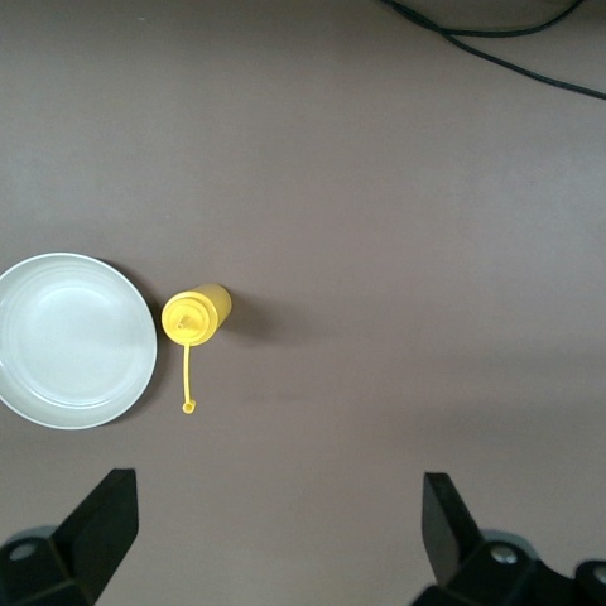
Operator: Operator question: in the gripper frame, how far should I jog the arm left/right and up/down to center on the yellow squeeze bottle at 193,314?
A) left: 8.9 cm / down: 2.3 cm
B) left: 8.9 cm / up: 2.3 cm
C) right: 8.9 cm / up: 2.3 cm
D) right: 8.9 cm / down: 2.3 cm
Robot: B
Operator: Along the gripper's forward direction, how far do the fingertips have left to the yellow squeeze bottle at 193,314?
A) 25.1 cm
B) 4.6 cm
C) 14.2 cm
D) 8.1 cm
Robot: A
